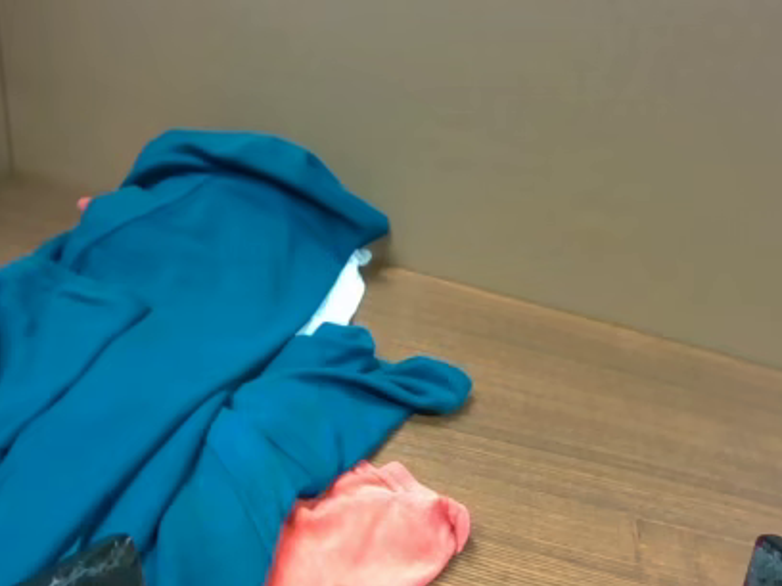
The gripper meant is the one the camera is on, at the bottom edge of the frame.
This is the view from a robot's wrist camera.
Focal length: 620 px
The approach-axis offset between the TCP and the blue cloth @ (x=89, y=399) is nineteen centimetres.
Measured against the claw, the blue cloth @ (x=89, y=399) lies left.
